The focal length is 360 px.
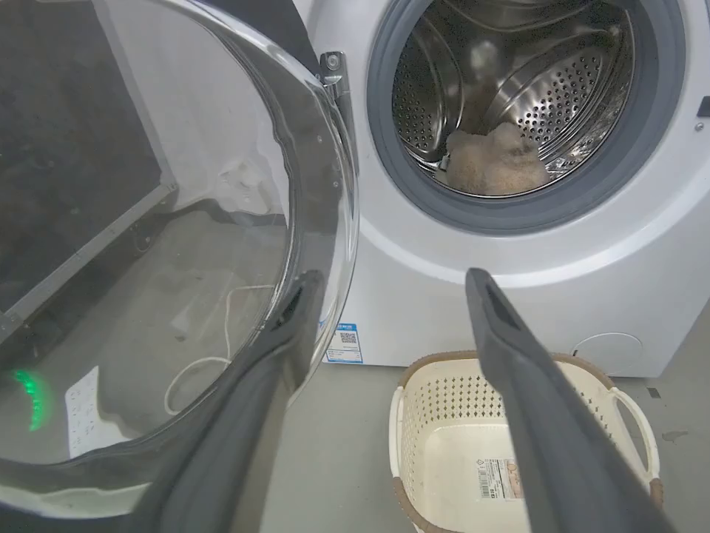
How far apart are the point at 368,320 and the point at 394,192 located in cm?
22.1

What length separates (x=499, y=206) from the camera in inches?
19.02

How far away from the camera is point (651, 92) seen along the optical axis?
0.35m

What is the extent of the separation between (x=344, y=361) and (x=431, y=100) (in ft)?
1.80

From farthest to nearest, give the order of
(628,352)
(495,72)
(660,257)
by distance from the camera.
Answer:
1. (495,72)
2. (628,352)
3. (660,257)

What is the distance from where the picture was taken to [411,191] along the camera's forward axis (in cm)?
47.0

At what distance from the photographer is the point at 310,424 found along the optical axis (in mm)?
621

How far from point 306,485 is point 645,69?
70.0 centimetres

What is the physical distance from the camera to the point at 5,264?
28.84 inches

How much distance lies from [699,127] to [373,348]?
0.54 m

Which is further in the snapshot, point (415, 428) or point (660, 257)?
point (415, 428)

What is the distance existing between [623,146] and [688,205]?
11.1cm

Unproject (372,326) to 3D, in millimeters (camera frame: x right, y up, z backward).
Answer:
(31, -100, -600)

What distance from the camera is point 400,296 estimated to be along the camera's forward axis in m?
0.55

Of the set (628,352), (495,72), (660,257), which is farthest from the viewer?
(495,72)

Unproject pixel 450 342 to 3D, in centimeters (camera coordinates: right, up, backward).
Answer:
(16.1, -12.8, -58.4)

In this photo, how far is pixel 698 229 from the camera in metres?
0.39

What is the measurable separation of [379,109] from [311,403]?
50.0cm

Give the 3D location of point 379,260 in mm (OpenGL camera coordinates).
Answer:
(37, 8, -522)

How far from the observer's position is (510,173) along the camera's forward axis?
0.56m

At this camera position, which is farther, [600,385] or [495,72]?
[495,72]

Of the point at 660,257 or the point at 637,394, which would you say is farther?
the point at 637,394

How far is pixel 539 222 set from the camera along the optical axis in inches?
17.91
